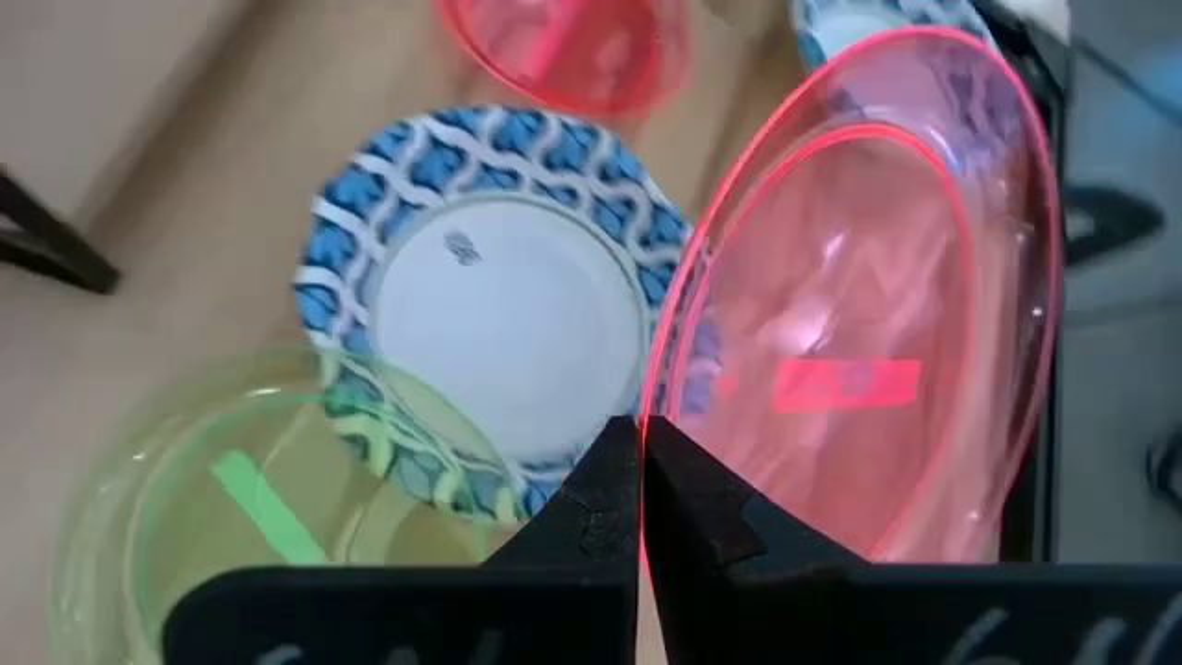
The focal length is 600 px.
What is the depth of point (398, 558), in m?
0.241
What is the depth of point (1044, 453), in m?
0.363
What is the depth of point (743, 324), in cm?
13.0
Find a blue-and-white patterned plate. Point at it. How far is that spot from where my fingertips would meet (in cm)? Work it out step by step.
Where the fingertips would meet: at (644, 438), depth: about 10.9 cm
Blue-and-white patterned plate: at (503, 231), depth: about 29.8 cm
Forward = object depth - fingertip depth = 29.8 - 10.9 = 18.9 cm
Right of the fingertips: about -5.2 cm
Down from the fingertips: about -7.1 cm
Total distance = sqrt(forward^2 + right^2 + down^2) = sqrt(18.9^2 + (-5.2)^2 + (-7.1)^2) = 20.8 cm
